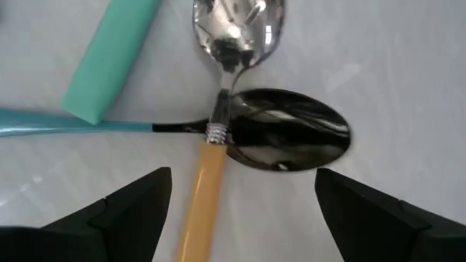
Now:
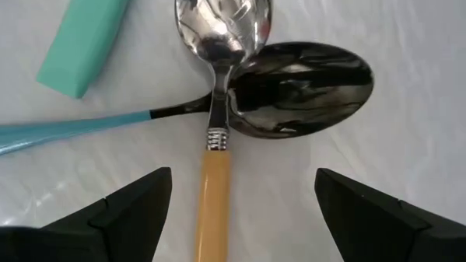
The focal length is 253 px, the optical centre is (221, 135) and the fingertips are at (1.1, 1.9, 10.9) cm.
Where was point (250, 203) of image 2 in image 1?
[243, 215]
